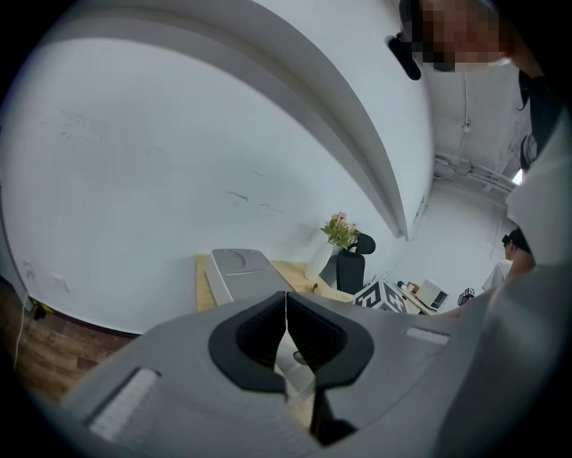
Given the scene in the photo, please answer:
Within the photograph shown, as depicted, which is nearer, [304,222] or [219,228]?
[219,228]

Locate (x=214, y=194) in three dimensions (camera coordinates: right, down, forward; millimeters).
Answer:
(-241, -110, 410)

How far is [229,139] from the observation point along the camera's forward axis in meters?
0.36

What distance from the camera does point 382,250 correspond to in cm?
182.8

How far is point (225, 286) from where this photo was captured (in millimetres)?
285

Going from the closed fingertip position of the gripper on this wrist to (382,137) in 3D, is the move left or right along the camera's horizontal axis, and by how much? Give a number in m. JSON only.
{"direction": "right", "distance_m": 0.446}

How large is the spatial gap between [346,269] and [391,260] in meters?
2.59

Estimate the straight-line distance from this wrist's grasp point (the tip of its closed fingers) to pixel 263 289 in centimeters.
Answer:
26.1

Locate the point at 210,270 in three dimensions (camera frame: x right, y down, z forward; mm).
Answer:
(-223, 126, 354)

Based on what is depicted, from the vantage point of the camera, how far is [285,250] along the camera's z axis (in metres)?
0.69

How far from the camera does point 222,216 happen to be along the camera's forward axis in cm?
45.5

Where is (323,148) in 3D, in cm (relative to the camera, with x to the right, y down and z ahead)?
(17.3, -36.5, 56.2)

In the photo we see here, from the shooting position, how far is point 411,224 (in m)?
1.85

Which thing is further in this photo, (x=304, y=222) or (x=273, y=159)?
(x=304, y=222)

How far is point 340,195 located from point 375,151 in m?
0.32

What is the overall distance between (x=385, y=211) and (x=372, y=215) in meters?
0.35

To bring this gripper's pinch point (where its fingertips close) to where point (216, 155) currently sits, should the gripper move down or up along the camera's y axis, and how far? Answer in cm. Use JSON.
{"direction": "up", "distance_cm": 28.0}

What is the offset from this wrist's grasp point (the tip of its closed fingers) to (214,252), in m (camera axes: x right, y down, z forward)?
(-0.228, 0.023, 0.266)

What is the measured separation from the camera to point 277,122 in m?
0.41

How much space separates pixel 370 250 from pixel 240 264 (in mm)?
1028

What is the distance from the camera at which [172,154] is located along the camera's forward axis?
293mm

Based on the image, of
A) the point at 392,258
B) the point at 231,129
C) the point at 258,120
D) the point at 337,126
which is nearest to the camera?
the point at 231,129

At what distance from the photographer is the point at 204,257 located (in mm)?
459

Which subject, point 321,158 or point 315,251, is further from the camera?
point 315,251

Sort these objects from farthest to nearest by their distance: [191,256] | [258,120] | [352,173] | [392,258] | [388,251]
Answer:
[392,258], [388,251], [352,173], [191,256], [258,120]

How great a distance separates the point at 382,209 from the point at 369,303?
1418 mm

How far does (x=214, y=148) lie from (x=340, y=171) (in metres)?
0.62
